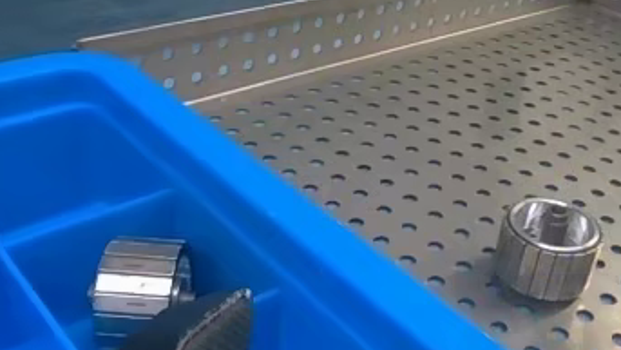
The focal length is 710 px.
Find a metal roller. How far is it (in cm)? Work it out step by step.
Position in the image: (551, 242)
Endpoints: (500, 234), (593, 265)
Span in the image = √((593 − 500)² + (265 − 234)²) = 98 px
Physical span ≈ 3.5 cm
Distance = focal length × physical span / span in the image = 710 × 3.5 / 98 = 25.4 cm
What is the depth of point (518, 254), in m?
0.256
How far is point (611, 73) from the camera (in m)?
0.457
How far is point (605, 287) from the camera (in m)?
0.277
